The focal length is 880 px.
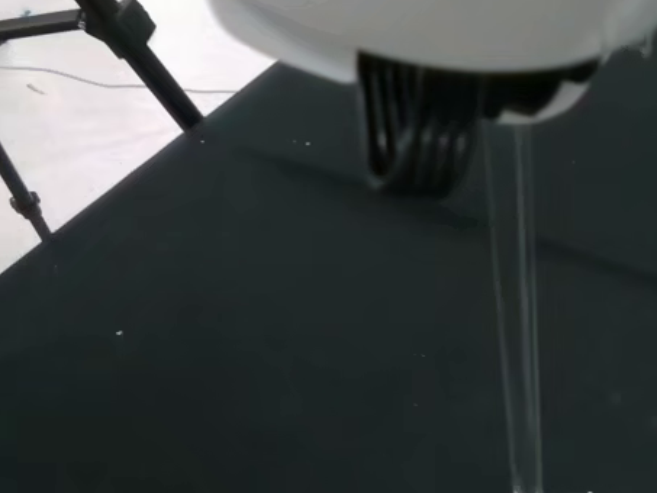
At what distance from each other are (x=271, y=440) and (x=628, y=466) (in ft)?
0.555

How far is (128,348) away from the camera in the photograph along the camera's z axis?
0.507 metres

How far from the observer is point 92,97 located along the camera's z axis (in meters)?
2.158

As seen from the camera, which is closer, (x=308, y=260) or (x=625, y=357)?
(x=625, y=357)

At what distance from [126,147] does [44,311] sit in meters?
1.488

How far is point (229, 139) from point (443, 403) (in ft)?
0.937

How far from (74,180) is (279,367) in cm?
153.2

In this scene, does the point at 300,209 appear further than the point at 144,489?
Yes

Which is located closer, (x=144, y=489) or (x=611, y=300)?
(x=144, y=489)

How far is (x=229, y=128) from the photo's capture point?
0.659 meters

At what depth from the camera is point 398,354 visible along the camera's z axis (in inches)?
18.74

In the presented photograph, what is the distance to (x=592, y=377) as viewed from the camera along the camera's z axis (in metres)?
0.447

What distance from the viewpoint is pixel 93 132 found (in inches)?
80.30

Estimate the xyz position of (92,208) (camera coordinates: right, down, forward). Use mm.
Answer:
(-161, -27, 610)

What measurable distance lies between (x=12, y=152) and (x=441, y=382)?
1.772 meters

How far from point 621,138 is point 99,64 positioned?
190.6 centimetres

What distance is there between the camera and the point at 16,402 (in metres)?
0.489

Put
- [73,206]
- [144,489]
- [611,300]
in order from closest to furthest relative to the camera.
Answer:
[144,489]
[611,300]
[73,206]

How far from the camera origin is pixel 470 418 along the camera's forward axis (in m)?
0.440

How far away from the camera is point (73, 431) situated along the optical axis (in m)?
0.469

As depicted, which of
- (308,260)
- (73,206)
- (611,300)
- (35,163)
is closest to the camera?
(611,300)

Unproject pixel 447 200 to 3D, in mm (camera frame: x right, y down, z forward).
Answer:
(76, -29, 563)

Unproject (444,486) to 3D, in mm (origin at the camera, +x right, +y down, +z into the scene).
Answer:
(54, 111, 414)
